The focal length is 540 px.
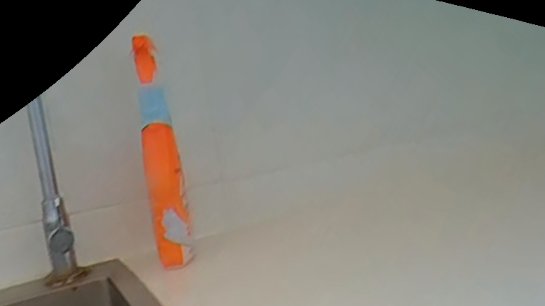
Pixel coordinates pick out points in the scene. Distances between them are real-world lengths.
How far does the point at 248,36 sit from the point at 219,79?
0.08 m

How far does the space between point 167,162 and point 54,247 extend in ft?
0.50

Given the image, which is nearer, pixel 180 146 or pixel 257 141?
pixel 257 141

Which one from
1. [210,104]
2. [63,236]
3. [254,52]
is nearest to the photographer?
[63,236]

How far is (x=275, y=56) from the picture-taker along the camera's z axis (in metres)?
0.64

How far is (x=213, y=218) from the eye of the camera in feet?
2.62

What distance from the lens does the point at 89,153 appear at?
6.057 ft

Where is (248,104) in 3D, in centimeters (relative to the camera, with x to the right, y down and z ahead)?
(-3.1, -6.3, 70.4)

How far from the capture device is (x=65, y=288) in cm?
59.9

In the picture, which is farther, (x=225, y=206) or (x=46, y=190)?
(x=225, y=206)

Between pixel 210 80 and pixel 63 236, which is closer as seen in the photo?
pixel 63 236

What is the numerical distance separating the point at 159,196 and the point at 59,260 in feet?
0.43

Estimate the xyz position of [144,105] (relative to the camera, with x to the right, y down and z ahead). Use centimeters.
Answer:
(-14.8, -5.5, 62.6)

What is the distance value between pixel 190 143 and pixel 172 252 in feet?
0.70

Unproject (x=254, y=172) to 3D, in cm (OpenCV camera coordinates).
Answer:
(-2.4, 2.7, 73.7)

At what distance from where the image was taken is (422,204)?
543 mm

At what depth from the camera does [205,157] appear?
0.78 m

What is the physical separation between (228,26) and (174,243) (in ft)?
0.91

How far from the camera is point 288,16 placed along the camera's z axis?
0.60m

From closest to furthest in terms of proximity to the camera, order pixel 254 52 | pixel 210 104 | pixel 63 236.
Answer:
pixel 63 236 → pixel 254 52 → pixel 210 104

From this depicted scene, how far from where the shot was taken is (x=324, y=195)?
2.214 ft

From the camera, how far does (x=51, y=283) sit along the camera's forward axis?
24.06 inches

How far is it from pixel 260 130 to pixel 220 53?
0.11m
